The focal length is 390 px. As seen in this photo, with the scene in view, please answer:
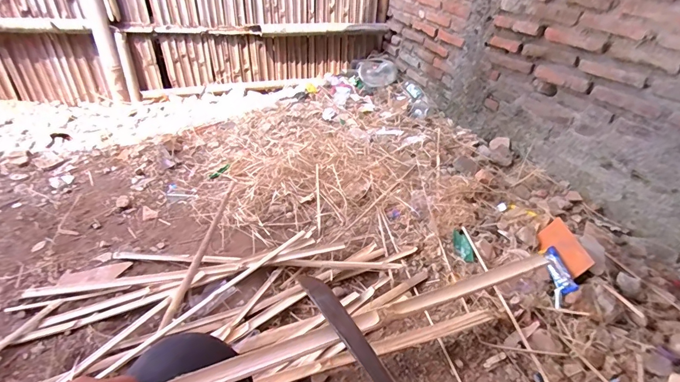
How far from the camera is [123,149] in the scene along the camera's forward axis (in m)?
1.65

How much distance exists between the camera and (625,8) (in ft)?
4.03

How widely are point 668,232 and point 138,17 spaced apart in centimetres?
229.4

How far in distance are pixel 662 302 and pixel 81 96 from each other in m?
2.46

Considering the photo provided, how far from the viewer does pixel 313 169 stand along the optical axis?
1495 mm

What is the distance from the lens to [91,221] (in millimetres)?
1325

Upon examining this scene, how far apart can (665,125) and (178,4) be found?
2.01 metres

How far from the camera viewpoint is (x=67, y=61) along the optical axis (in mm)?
1864

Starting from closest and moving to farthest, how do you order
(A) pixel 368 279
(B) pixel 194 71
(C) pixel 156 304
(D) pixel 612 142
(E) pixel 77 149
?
(C) pixel 156 304, (A) pixel 368 279, (D) pixel 612 142, (E) pixel 77 149, (B) pixel 194 71

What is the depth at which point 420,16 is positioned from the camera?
2.05 meters

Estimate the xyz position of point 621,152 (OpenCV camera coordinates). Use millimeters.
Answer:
(963, -131, 1324)

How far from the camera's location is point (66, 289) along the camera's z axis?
1057 mm

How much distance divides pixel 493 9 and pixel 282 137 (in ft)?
3.44

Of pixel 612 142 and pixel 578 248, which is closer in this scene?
pixel 578 248

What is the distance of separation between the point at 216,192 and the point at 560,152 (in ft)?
4.33

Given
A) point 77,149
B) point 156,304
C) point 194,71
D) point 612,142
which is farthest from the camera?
point 194,71

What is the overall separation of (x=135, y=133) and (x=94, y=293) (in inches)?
37.79

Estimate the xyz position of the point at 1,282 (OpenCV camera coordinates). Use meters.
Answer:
(-0.942, 0.254, 1.077)

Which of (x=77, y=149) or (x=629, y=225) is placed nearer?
(x=629, y=225)

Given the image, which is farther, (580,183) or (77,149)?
(77,149)

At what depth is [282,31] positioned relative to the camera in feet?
6.82

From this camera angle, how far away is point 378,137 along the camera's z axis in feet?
5.63

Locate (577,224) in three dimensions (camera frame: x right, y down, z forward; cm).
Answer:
(81.9, 11.4, 133.5)
